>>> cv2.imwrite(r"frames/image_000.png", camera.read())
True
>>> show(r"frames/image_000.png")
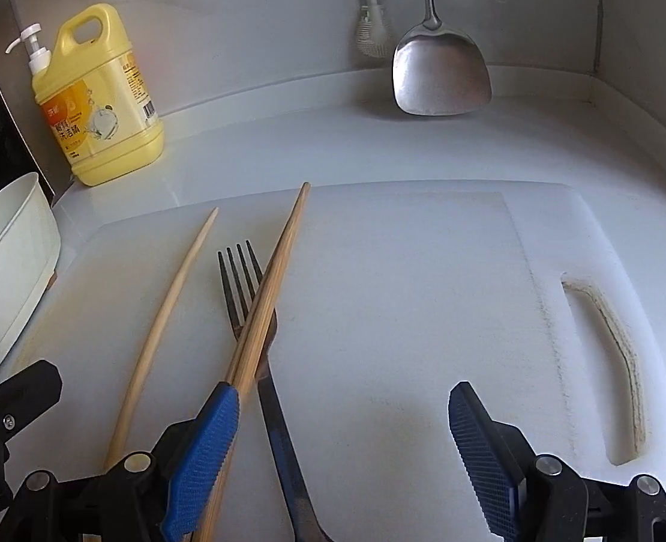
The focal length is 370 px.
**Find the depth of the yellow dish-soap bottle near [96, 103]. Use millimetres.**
around 325 millimeters

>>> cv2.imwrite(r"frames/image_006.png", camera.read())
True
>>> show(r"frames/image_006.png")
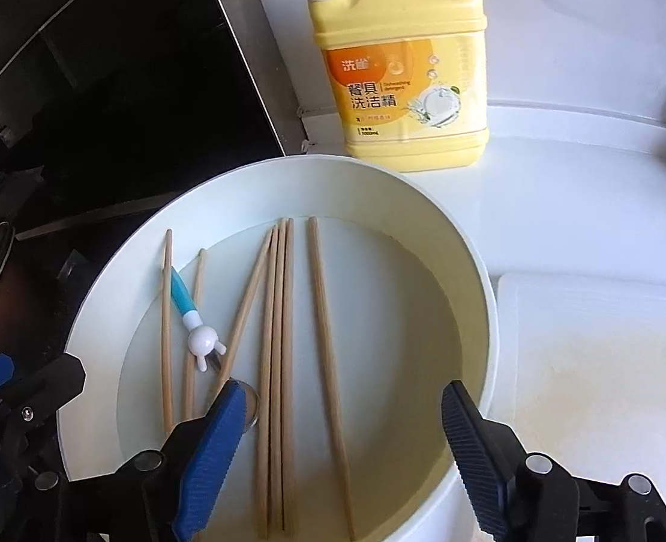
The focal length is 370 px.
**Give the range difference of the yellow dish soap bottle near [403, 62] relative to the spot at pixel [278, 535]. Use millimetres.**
around 90 millimeters

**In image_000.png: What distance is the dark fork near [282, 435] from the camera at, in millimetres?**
around 129 millimeters

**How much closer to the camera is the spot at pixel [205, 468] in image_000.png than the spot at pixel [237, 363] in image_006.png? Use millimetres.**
156 millimeters

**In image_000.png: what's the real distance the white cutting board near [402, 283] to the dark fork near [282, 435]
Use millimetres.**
around 89 millimeters

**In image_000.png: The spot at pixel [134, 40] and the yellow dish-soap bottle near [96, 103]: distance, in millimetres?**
around 103 millimeters

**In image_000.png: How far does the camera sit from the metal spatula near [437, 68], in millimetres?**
around 299 millimeters

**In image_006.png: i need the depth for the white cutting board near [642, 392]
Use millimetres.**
around 163 millimeters

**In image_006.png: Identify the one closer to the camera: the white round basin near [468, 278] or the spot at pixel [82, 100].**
the white round basin near [468, 278]

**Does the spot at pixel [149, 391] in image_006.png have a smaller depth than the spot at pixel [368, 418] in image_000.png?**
no

